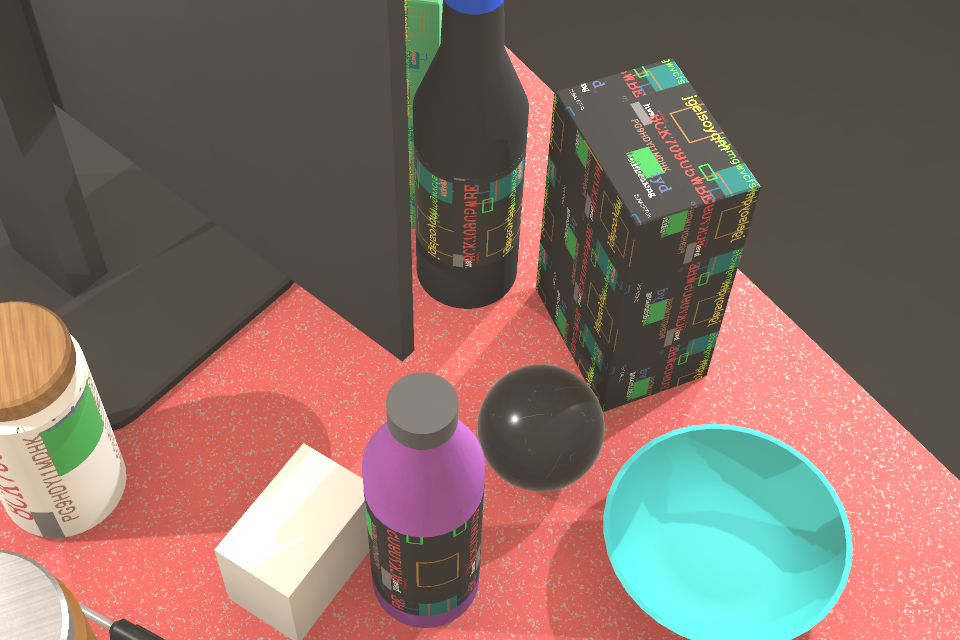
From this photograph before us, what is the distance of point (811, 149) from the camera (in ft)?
6.925

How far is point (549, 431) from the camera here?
27.34 inches

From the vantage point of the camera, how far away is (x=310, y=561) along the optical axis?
0.656 metres

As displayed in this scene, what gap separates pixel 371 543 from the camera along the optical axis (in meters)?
0.655

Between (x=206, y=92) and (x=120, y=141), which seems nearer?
(x=206, y=92)

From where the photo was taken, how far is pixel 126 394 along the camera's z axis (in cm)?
76.1

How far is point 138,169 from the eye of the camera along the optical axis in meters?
0.854

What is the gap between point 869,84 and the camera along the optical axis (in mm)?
2193

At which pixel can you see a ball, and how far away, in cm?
(541,428), 69.4 cm

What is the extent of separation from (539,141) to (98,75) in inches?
12.98

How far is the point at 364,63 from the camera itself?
0.476m

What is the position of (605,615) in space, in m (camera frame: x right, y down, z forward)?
(0.064, 0.150, 0.704)

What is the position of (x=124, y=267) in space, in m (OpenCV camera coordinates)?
(-0.207, -0.031, 0.811)

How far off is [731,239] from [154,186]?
364 mm

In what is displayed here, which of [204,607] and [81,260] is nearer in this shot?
[204,607]

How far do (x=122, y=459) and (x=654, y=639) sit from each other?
0.955 feet

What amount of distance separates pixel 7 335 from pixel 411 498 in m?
0.204

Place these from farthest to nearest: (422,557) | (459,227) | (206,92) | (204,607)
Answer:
1. (459,227)
2. (204,607)
3. (422,557)
4. (206,92)

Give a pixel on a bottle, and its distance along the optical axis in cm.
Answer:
(424, 504), 59.6 cm
